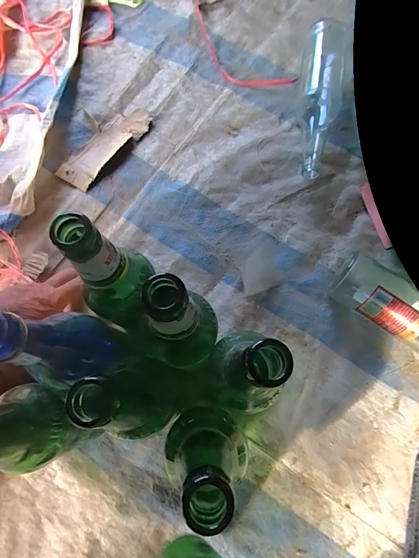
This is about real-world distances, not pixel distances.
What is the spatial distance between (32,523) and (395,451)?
43.9 cm

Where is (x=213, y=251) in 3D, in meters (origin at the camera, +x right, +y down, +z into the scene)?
(0.005, -0.040, 0.480)

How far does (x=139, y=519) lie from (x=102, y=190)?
435 mm

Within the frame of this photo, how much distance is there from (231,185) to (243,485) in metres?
0.407

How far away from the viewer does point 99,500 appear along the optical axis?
15.10 inches

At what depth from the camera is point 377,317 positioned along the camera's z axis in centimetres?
41.3

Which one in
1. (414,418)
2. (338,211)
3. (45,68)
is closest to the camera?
(414,418)

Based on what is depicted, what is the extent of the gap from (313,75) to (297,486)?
58.1 cm

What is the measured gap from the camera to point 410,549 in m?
0.380

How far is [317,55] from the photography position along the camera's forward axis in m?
0.533

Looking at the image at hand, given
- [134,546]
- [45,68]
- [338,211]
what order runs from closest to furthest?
[134,546] → [338,211] → [45,68]

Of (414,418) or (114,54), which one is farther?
(114,54)

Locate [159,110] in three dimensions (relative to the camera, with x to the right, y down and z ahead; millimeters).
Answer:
(-84, -285, 561)

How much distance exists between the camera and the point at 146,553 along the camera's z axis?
1.223 ft

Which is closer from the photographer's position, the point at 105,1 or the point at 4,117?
the point at 4,117

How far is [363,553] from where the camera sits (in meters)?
0.382

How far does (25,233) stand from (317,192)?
1.462 ft

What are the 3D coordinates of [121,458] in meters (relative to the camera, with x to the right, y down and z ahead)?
(-0.106, 0.216, 0.401)

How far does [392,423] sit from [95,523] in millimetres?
373

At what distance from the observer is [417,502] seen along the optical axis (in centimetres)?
39.2

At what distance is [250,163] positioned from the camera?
52.6 cm

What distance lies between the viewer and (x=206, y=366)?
0.910 feet

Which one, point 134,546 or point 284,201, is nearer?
point 134,546
